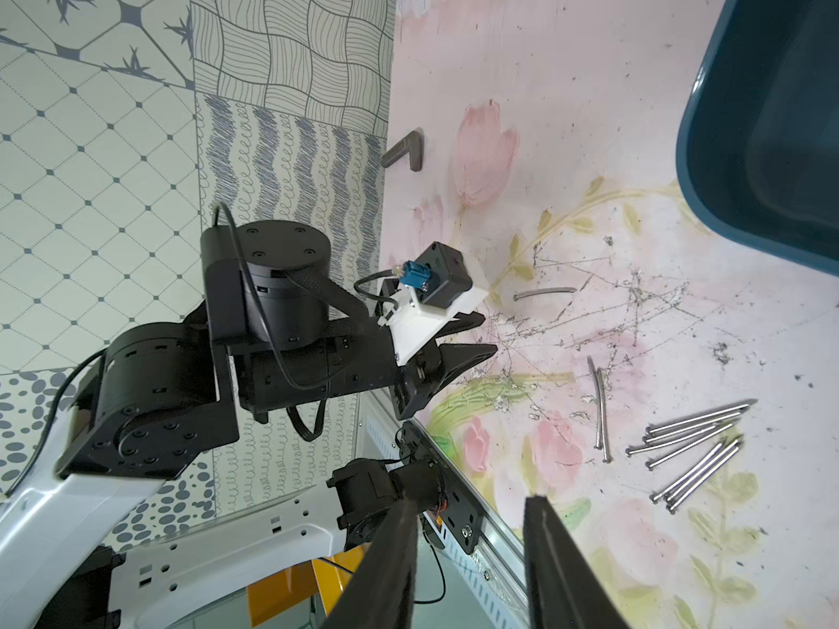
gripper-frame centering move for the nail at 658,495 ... right: 5.7in, down: 5.9in
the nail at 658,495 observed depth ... 10.8in
